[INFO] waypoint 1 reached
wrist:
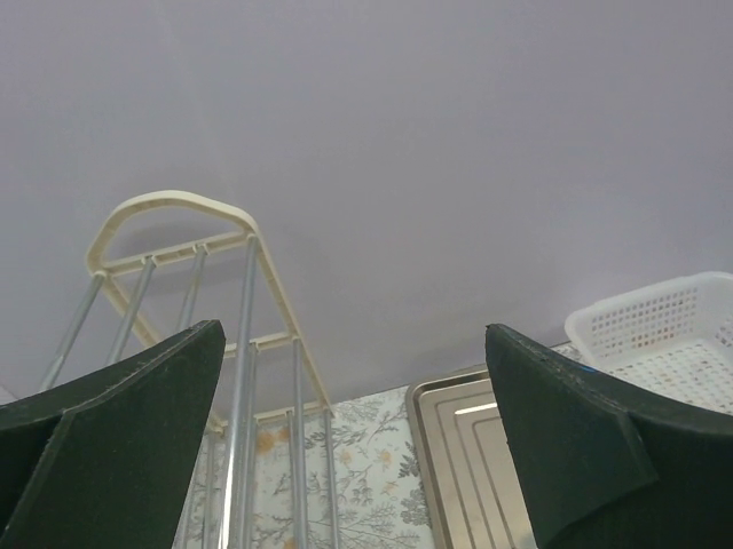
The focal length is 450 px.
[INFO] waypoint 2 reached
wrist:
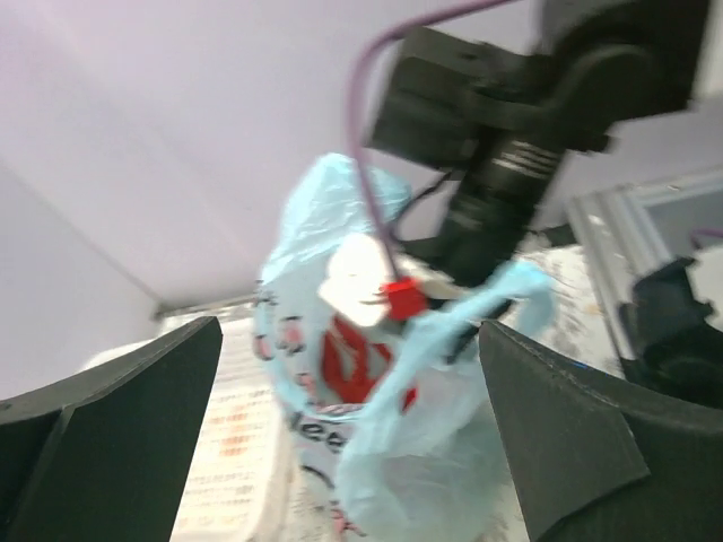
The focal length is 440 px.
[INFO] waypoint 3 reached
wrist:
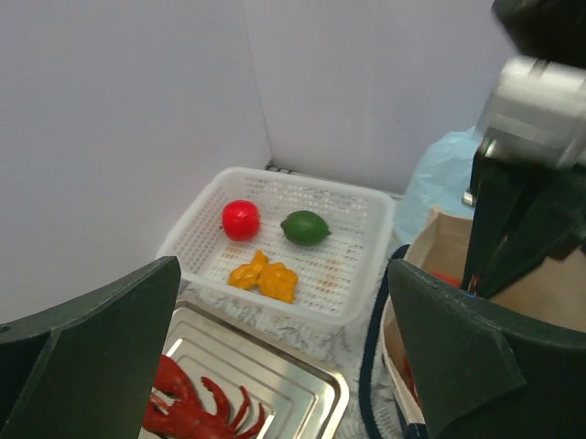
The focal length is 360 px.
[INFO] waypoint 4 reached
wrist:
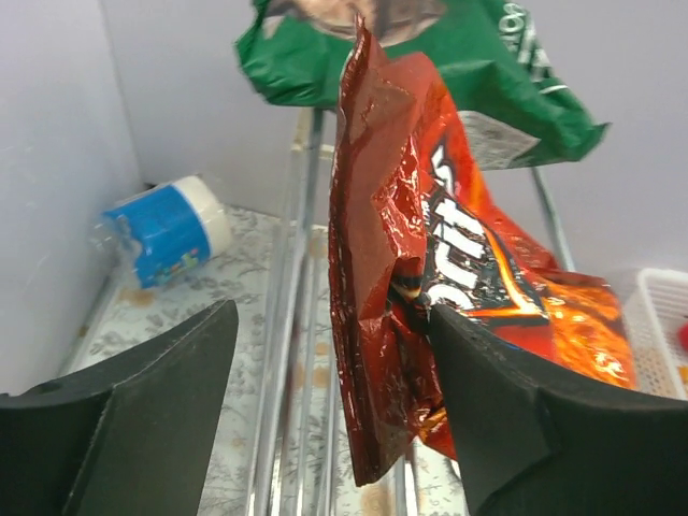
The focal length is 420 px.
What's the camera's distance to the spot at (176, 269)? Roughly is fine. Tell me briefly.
I'd estimate 0.53 m.
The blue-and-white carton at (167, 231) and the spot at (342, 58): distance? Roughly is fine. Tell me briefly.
It's about 0.36 m.
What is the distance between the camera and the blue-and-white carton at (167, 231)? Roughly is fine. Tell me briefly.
Roughly 0.51 m from the viewpoint.
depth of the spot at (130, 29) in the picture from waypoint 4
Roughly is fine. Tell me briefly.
Close to 0.45 m.
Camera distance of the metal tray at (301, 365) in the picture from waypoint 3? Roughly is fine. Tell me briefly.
0.54 m or so.
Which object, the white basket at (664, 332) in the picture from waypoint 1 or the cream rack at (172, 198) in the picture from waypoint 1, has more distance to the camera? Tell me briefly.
That would be the white basket.
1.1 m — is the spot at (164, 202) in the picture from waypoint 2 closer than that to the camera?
yes
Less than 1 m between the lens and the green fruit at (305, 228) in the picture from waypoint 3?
yes
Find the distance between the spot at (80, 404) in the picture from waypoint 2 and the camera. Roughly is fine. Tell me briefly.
Approximately 0.08 m.
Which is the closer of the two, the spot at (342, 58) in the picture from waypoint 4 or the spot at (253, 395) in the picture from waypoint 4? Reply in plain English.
Should be the spot at (342, 58) in the picture from waypoint 4.
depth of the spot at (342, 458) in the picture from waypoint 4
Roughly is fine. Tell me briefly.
Estimated at 0.51 m.
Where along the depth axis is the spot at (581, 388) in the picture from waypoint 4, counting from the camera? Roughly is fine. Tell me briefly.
0.08 m from the camera.
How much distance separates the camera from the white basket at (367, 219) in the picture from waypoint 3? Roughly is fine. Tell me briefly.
The depth is 0.65 m.
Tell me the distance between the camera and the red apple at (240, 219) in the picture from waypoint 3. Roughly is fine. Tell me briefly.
It's roughly 0.67 m from the lens.
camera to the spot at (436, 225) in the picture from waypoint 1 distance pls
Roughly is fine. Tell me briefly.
Approximately 0.56 m.
